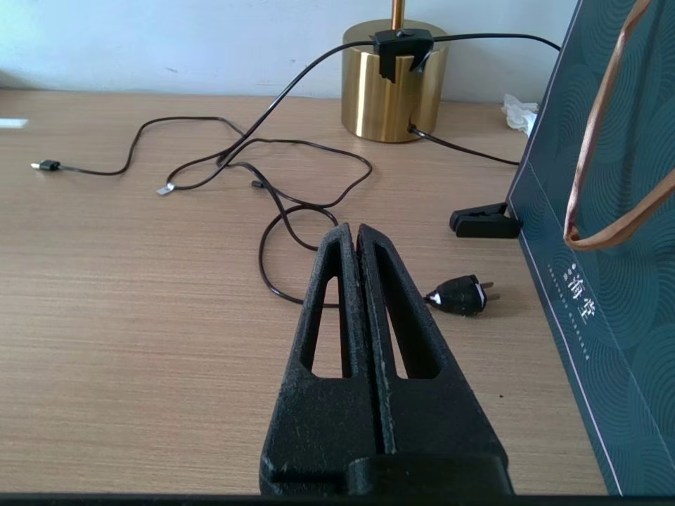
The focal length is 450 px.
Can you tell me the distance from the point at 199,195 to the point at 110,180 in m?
0.106

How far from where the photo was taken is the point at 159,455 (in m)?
0.285

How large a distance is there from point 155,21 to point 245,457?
541 mm

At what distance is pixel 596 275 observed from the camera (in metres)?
0.315

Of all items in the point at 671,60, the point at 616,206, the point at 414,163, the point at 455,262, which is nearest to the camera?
the point at 671,60

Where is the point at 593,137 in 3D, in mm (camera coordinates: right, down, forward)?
(144, -65, 262)

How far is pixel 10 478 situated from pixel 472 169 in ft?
1.628

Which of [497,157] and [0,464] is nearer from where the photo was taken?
[0,464]

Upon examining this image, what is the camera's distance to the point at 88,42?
0.588 metres

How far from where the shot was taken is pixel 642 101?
267mm

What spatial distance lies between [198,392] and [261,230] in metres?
0.173

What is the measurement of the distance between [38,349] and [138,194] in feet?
0.635

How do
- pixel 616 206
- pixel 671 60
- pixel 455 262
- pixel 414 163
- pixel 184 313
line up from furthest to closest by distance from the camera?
pixel 414 163 → pixel 455 262 → pixel 184 313 → pixel 616 206 → pixel 671 60

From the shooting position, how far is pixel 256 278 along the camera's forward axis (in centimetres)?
39.5

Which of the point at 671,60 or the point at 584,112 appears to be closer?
the point at 671,60

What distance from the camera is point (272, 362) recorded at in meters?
0.337

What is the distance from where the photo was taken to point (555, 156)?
374 mm

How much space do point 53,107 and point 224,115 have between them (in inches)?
9.32

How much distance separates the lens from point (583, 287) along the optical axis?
33.4 centimetres

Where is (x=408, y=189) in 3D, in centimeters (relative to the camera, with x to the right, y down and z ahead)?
(7.5, -6.8, 49.2)

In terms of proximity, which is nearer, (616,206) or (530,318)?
(616,206)

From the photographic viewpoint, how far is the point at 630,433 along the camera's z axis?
27.0 centimetres

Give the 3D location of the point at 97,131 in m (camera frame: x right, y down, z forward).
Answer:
(-0.303, -0.153, 0.557)
